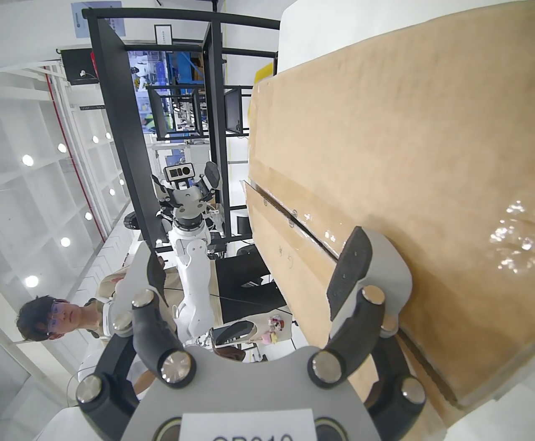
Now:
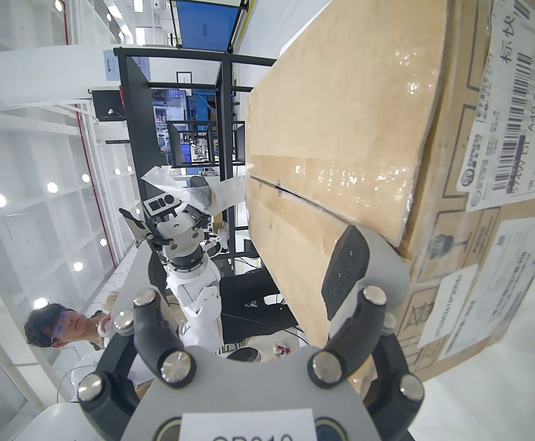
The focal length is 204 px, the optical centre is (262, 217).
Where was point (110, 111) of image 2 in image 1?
[82, 72]
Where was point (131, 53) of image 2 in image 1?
[103, 14]
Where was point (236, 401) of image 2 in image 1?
on the gripper
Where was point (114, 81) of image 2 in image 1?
[85, 38]
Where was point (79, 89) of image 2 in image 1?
[46, 50]
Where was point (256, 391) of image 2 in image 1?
on the gripper
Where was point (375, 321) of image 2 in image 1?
on the gripper
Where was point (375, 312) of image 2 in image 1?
on the gripper
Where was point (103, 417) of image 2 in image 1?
on the gripper
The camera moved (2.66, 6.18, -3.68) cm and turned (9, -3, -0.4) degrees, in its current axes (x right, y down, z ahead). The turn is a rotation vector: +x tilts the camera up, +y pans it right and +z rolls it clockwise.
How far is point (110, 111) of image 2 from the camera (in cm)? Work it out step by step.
Same point in image 1: (82, 72)
Lens distortion: too large to triangulate
Depth ≈ 307.0 cm
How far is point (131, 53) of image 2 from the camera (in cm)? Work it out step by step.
Same point in image 1: (103, 14)
Lens distortion: too large to triangulate
Depth ≈ 59.3 cm
